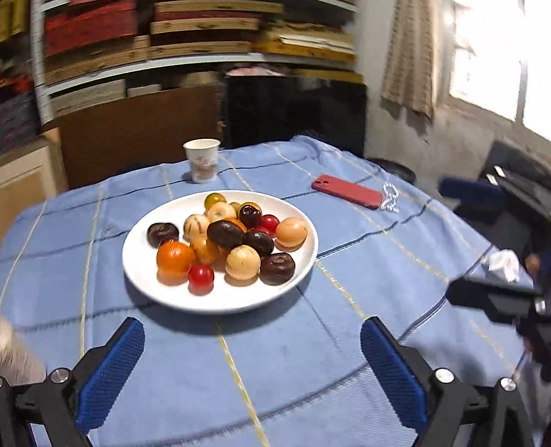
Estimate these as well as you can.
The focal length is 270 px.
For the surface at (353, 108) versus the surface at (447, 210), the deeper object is the surface at (353, 108).
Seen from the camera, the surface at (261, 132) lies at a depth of 1.39 meters.
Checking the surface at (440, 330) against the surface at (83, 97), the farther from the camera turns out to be the surface at (83, 97).
